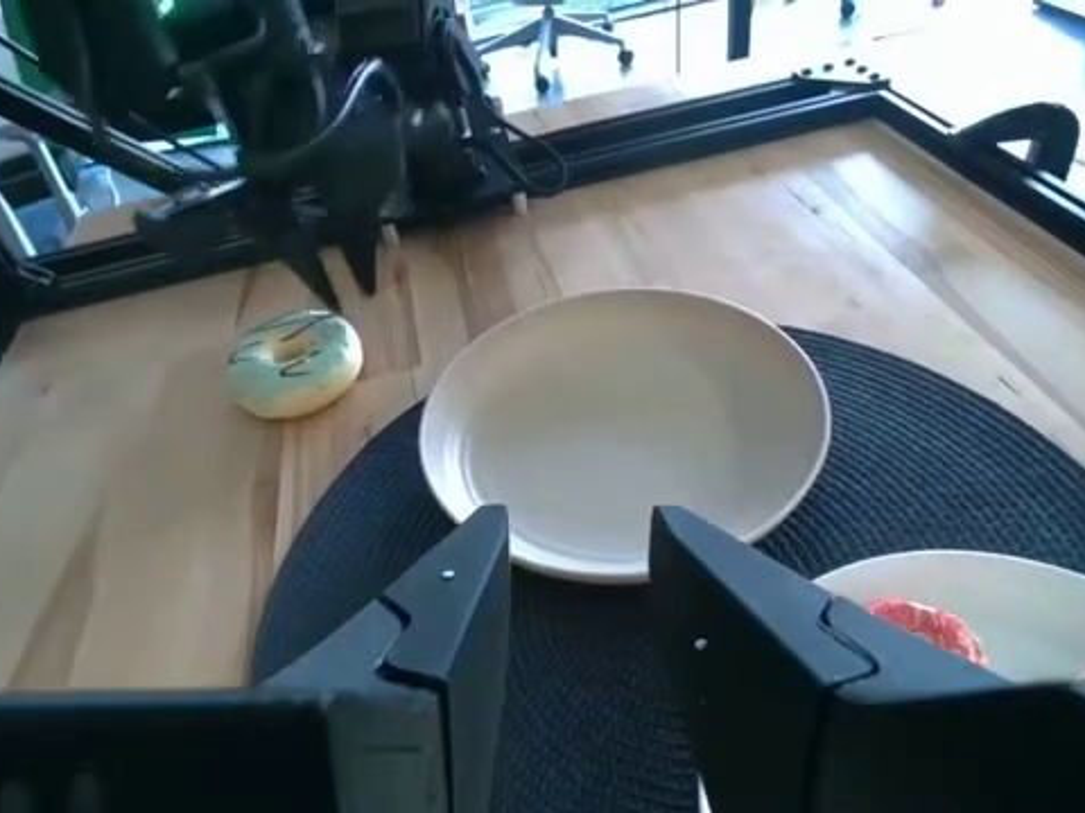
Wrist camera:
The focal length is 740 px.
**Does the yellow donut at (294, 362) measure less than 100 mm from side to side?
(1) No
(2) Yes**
2

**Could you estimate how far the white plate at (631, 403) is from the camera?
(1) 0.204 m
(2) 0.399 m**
2

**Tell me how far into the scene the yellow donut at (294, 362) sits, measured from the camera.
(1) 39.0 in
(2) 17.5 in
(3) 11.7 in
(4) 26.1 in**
2

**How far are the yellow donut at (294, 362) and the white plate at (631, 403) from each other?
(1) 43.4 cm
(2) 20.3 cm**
2

